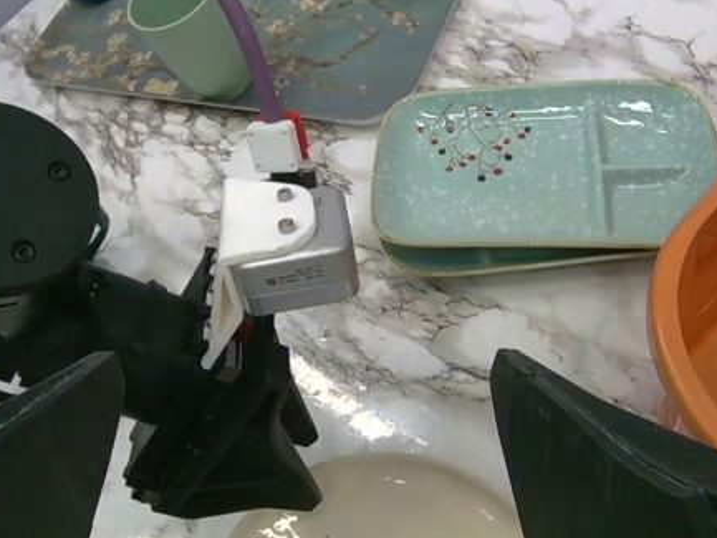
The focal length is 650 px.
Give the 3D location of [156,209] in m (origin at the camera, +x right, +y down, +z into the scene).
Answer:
(-0.174, -0.051, 0.553)

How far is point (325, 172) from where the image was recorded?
1.728 feet

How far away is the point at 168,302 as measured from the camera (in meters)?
0.263

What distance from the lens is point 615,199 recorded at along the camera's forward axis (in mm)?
422

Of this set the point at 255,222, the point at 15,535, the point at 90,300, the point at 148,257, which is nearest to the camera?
the point at 15,535

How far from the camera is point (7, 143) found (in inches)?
7.21

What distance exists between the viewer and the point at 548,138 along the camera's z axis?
0.458 m

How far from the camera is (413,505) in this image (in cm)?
33.7

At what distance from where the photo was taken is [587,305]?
419mm

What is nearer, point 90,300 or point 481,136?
point 90,300

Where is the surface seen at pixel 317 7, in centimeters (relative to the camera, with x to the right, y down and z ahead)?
(-4.0, -25.0, 62.4)

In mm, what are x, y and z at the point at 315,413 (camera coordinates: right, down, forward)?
(-29, 95, 426)

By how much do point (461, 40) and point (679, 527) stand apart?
0.546 m

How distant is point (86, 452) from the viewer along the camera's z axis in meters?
0.125

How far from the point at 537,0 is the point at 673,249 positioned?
1.294 ft

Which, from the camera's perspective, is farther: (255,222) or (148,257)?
(148,257)

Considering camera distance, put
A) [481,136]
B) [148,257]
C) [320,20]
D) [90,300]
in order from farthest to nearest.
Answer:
[320,20] → [148,257] → [481,136] → [90,300]

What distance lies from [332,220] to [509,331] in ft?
0.771

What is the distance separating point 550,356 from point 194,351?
0.243m

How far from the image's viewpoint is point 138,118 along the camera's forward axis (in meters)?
0.618

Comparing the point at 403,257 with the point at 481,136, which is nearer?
the point at 403,257

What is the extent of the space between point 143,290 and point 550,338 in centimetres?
26.1

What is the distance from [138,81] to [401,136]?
1.022 ft
